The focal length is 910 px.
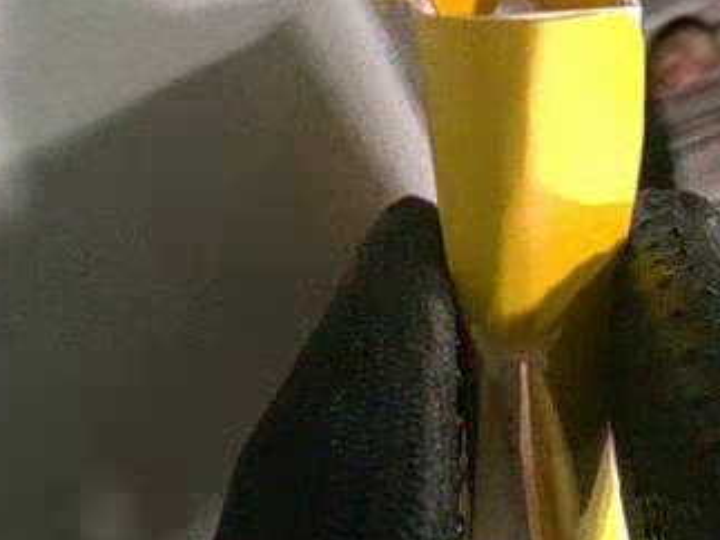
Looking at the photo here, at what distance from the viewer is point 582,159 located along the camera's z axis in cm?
7.1

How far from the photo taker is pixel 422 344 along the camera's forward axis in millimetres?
71

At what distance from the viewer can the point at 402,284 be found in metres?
0.075

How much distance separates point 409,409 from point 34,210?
0.162 feet

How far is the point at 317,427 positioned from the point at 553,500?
0.028 meters

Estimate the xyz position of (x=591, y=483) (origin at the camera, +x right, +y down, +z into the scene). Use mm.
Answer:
(21, 19, 83)

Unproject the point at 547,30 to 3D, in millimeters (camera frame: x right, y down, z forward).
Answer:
(14, -18, 66)

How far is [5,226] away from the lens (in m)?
0.092

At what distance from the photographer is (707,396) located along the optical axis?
6.4cm

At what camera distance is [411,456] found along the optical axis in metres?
0.063

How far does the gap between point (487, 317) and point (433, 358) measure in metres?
0.010

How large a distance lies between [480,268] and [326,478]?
0.024 metres

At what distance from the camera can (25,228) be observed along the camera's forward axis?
94mm

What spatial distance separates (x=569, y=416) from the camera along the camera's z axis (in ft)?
0.261

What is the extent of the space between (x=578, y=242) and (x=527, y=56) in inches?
0.65

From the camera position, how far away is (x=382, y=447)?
0.208 feet

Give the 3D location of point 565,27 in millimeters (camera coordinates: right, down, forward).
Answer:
(15, -18, 66)
